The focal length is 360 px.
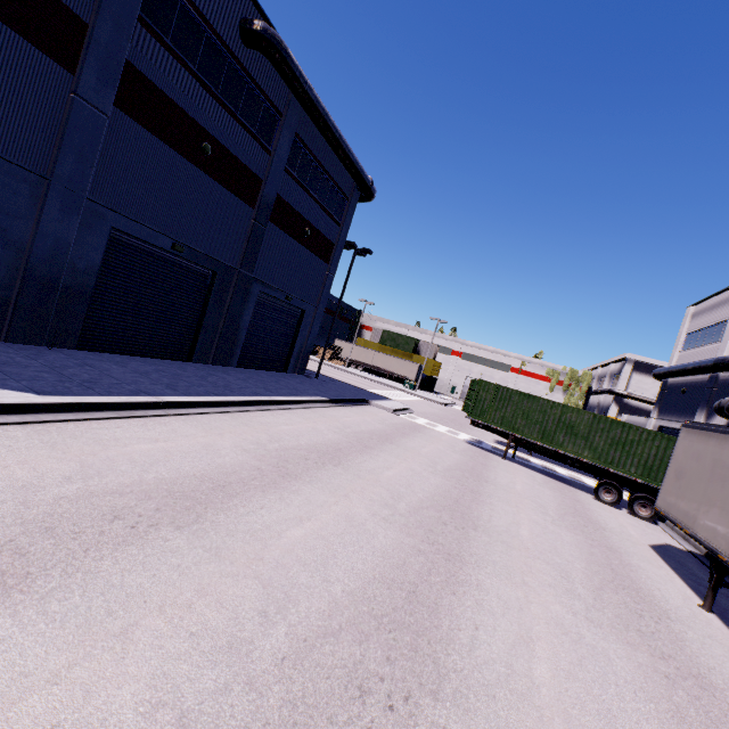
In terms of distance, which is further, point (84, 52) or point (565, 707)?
point (84, 52)

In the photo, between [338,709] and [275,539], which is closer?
[338,709]

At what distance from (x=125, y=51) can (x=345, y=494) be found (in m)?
14.6

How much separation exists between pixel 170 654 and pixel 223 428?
6.99 meters

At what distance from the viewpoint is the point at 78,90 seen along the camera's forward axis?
10.4 metres

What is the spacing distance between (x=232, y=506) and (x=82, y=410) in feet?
14.9

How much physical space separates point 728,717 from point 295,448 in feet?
29.2

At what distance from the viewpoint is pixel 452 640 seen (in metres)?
4.58

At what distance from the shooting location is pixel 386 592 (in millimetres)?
5109

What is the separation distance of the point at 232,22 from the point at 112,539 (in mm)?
18301

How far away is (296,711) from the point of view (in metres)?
3.14

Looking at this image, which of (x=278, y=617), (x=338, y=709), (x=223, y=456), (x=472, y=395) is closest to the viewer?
(x=338, y=709)

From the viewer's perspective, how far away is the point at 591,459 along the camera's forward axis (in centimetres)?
1644

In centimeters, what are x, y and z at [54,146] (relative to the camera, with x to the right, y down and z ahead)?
(-892, -627, 1048)

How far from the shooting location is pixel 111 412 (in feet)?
27.3

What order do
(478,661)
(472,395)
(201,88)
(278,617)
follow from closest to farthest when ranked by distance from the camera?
(278,617) → (478,661) → (201,88) → (472,395)

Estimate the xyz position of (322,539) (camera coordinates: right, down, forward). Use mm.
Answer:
(-681, 2863, 5969)

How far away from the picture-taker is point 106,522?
15.6ft

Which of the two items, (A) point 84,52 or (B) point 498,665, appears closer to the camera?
(B) point 498,665

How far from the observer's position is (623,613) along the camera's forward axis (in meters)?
6.64

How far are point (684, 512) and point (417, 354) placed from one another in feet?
180

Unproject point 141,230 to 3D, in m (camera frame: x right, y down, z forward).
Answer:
(-8.16, -4.91, 13.36)

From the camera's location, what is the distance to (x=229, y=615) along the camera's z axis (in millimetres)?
3904
